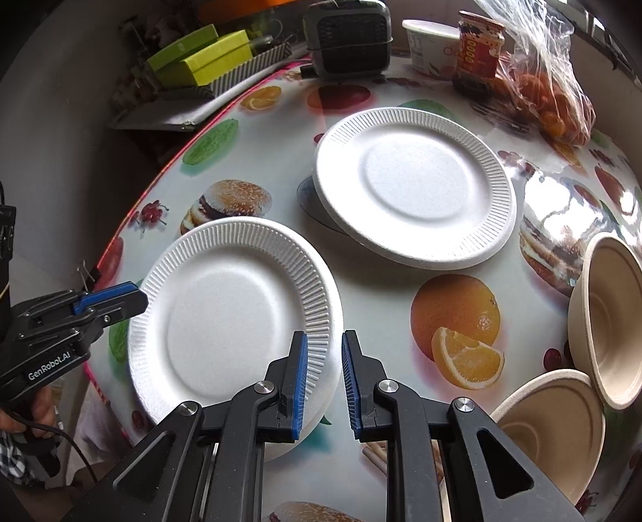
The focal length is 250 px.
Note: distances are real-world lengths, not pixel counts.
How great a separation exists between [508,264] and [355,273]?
0.388 ft

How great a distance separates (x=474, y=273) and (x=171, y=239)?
0.268 meters

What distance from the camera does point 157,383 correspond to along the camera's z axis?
14.1 centimetres

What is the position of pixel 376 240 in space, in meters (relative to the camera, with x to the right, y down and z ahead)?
(0.036, -0.014, 0.157)

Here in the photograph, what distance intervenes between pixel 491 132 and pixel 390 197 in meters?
0.179

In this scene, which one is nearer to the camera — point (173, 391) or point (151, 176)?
point (173, 391)

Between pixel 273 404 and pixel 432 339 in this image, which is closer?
pixel 273 404

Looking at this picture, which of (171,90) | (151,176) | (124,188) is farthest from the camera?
(151,176)

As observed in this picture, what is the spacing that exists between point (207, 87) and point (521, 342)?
0.563 m

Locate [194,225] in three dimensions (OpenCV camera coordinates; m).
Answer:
(-0.122, -0.036, 0.219)

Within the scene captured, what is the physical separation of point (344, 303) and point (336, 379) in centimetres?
5.3

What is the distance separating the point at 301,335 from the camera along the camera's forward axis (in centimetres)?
11.3

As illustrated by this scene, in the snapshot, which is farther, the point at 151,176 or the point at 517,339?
the point at 151,176

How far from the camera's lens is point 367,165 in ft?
0.653

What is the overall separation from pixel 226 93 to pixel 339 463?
0.556m

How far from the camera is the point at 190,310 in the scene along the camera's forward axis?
0.169 meters

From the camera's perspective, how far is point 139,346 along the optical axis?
0.148 m

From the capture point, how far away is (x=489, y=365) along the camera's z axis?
0.123 metres

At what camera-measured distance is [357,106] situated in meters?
0.259

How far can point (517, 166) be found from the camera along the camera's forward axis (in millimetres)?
187

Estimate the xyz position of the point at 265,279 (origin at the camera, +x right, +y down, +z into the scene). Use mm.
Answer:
(-39, 13, 169)

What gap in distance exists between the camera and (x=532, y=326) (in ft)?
0.412

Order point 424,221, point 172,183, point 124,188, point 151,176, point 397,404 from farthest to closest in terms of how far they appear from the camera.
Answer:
point 151,176, point 124,188, point 172,183, point 424,221, point 397,404
